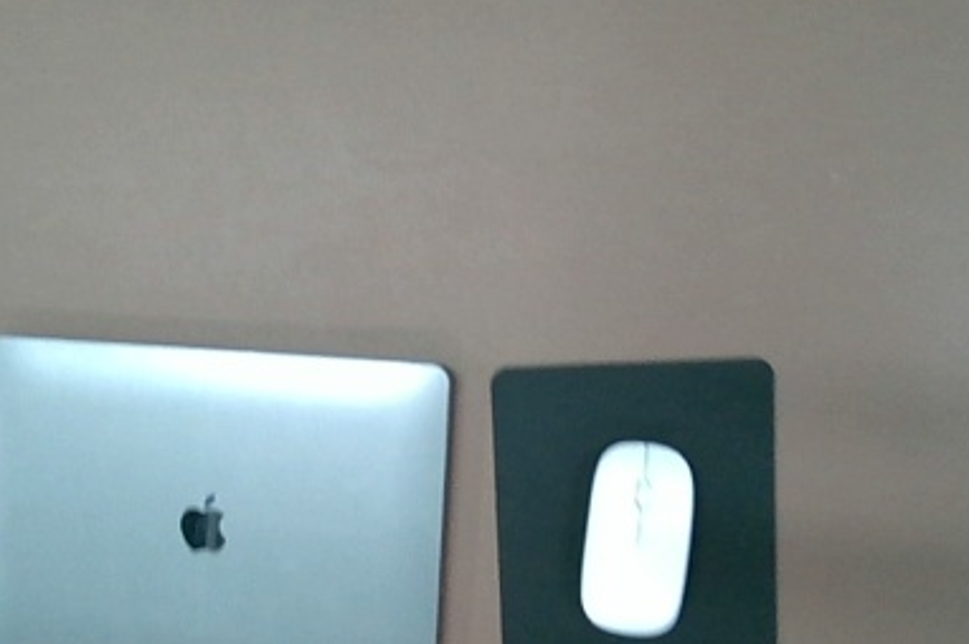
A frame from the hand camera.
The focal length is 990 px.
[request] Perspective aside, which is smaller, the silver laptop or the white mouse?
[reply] The white mouse.
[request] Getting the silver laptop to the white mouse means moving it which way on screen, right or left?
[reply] Right.
